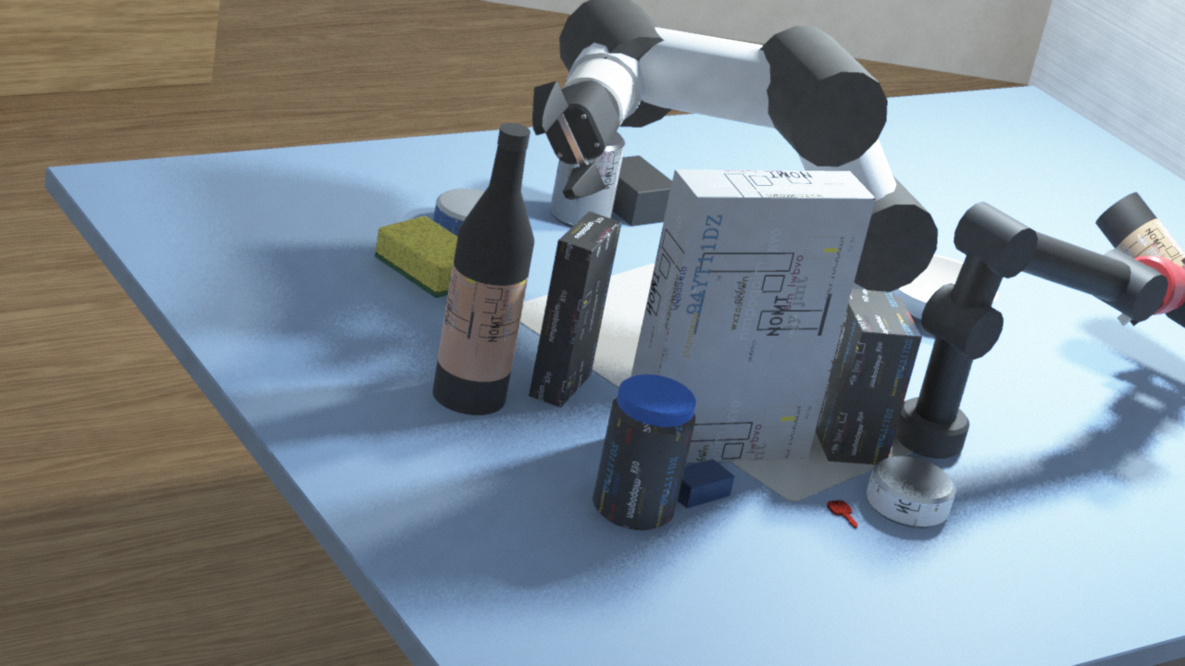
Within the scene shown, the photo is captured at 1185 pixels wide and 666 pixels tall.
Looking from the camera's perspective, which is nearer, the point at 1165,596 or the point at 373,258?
the point at 1165,596

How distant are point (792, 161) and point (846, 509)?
2.800 ft

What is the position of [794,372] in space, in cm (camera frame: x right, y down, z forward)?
(20.2, 3.9, 225.8)

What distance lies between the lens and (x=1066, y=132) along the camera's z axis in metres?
3.264

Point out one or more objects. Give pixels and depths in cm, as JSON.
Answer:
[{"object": "box", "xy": [868, 378], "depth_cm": 228.0}]

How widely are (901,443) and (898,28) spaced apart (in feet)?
10.205

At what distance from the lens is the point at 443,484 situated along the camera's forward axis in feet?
7.095

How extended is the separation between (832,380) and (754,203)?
0.274m

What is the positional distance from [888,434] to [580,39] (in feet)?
1.822

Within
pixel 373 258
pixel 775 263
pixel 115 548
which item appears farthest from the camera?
pixel 115 548

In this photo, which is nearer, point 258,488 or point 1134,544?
point 1134,544

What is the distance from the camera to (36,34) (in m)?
4.334

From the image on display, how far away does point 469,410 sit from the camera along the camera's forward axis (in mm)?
2280

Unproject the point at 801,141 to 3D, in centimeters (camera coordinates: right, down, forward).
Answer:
(21.4, -19.7, 231.8)

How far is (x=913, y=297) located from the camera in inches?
102.52

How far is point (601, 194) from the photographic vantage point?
2683mm

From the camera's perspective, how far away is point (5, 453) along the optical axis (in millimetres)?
3307

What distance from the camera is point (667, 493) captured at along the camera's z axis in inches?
84.07
